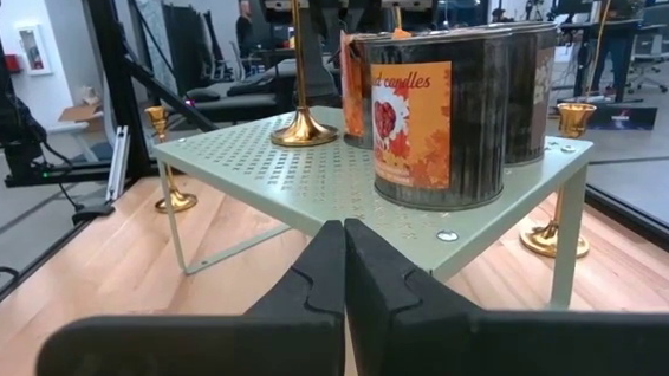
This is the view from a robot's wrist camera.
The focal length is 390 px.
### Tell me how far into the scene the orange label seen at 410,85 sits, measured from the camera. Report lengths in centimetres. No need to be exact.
17 cm.

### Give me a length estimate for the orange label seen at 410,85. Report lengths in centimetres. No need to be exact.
6 cm.

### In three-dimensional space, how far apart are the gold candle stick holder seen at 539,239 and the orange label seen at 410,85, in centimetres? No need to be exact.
37 cm.

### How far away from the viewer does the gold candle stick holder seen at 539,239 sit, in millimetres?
440 mm.

